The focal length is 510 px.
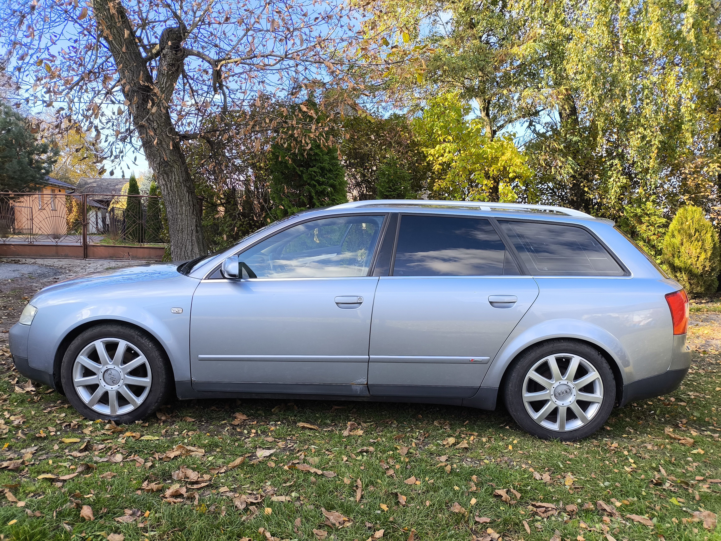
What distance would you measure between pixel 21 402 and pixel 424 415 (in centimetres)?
319

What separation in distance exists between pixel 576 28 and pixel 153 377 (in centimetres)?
1092

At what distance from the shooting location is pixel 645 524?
271 cm

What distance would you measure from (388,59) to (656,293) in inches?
217

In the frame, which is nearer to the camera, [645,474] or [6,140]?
[645,474]

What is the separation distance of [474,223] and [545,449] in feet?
5.43

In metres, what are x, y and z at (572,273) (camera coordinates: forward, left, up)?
(3.67, -1.52, -0.02)

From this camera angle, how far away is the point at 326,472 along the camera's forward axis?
3115mm

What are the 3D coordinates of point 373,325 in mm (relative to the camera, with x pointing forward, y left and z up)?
(3488, -92, -374)

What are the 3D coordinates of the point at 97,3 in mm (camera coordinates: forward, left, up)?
(6238, 3205, 3252)

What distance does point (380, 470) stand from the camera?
124 inches

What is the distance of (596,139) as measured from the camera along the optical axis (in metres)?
11.3

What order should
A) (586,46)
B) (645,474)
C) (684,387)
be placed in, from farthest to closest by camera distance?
(586,46)
(684,387)
(645,474)

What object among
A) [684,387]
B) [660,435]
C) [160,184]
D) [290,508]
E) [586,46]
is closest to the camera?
[290,508]

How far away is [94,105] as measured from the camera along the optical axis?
20.6ft

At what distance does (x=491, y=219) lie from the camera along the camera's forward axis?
3.79 metres

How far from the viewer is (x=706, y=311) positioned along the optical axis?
934 cm

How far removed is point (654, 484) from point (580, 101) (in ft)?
32.3

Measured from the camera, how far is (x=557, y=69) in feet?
37.2

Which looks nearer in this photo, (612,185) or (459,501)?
(459,501)

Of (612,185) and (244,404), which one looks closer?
(244,404)

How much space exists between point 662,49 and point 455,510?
425 inches

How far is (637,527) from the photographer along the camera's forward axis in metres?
2.69
